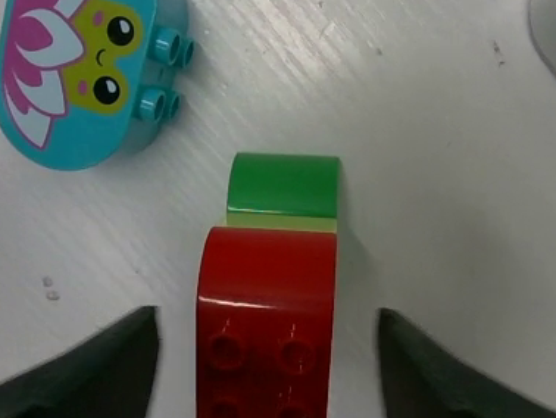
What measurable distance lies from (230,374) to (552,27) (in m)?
0.122

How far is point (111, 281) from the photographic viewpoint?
0.191 m

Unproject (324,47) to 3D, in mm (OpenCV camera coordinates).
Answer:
(14, -47, 173)

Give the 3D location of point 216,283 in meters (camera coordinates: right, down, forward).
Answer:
(-0.014, 0.017, 0.130)

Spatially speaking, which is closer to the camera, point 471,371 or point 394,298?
point 471,371

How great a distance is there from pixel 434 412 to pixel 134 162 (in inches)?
4.97

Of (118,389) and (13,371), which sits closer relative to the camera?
(118,389)

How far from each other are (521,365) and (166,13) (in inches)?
5.93

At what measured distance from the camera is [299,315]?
0.127 meters

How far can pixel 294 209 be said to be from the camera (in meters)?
0.160

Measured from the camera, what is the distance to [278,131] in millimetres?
178

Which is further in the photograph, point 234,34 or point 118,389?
point 234,34

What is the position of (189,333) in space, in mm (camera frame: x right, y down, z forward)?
(-30, 42, 192)

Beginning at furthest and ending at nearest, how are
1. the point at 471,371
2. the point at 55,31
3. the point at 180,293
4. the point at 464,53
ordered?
the point at 180,293 > the point at 464,53 > the point at 55,31 > the point at 471,371

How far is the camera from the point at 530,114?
0.558ft

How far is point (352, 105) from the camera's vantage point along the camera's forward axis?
17.5 centimetres

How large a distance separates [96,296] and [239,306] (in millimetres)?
83

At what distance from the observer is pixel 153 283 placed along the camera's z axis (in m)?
0.190

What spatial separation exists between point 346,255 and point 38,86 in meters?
0.100

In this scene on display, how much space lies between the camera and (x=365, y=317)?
7.28 inches

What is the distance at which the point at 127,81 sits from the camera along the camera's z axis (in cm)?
14.9

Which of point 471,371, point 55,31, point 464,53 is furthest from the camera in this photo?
point 464,53

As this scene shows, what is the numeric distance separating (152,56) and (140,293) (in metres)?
0.079
